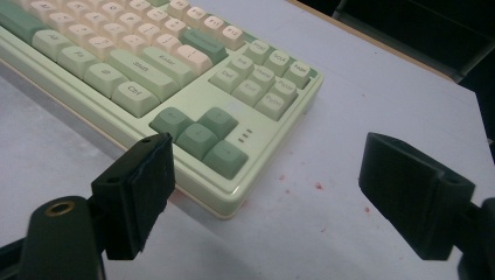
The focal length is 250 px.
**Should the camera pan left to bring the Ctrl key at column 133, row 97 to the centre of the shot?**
Yes

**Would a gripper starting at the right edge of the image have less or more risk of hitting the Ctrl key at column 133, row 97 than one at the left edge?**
Less

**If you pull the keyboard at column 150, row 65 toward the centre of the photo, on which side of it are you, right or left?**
Right

